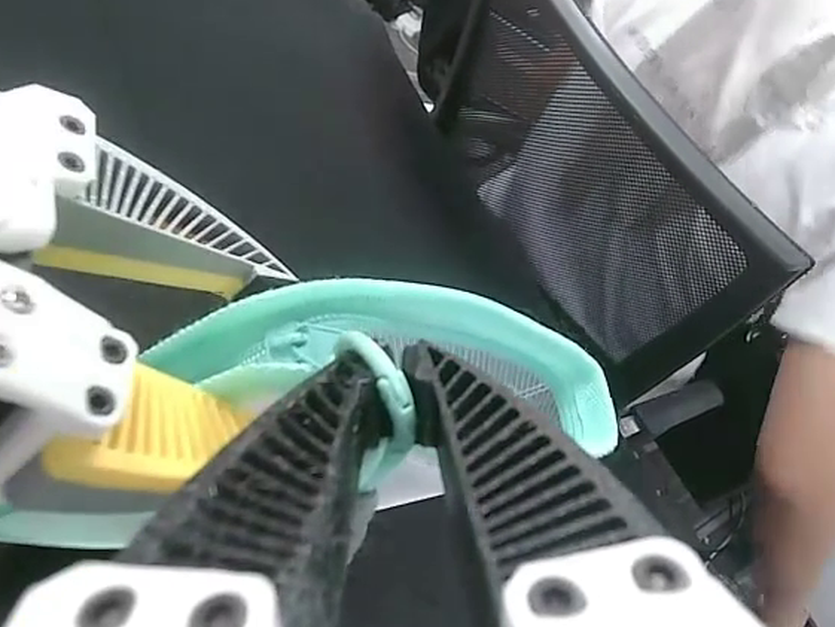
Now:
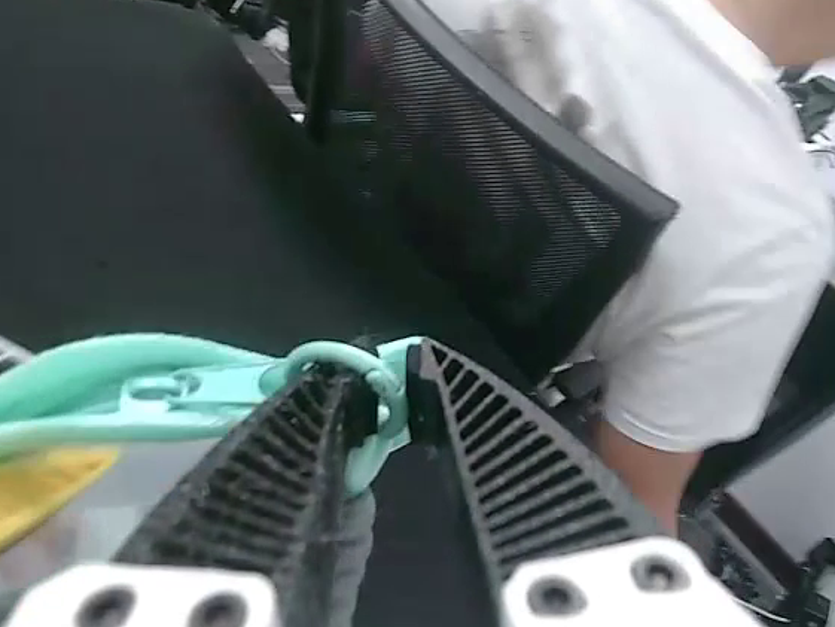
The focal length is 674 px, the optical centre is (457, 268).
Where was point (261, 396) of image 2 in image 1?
hidden
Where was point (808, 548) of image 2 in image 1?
out of view
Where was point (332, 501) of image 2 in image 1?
on the gripper
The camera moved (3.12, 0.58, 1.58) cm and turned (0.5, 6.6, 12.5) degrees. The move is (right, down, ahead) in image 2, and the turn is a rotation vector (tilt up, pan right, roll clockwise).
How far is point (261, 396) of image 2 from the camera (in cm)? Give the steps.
In image 1: hidden, so can't triangulate
Depth by eye ≈ 13.7 cm
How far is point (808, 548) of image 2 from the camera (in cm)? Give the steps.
In image 1: out of view, so can't triangulate
Depth by eye ≈ 156.4 cm
